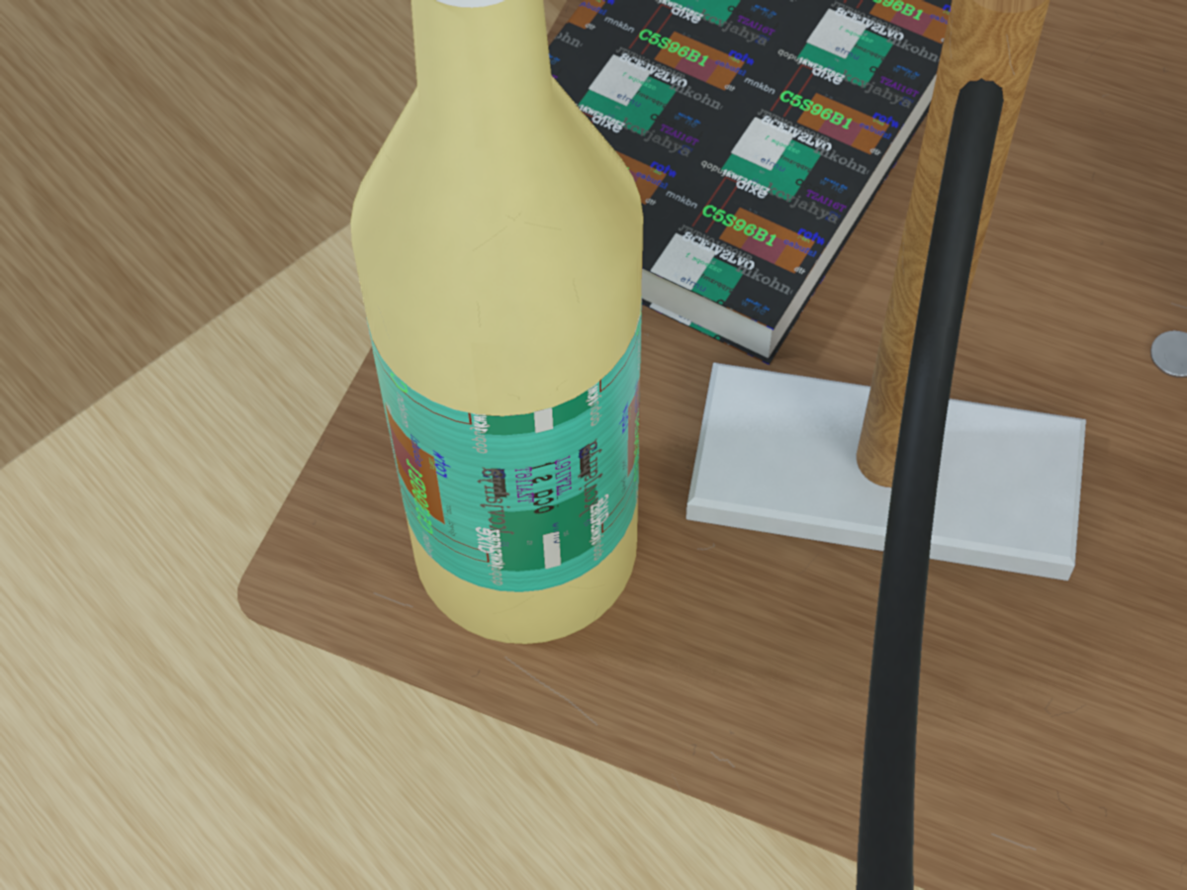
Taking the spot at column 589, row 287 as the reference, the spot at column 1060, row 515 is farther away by 16.6 centimetres.
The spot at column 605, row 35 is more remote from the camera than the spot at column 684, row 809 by 12.5 centimetres.
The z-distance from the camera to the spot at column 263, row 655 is 66.4 centimetres.
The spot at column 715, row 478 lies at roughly 67.8 centimetres from the camera.
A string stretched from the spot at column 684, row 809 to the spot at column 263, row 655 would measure 14.9 centimetres.
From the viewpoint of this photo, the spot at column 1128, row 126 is 76.8 centimetres away.
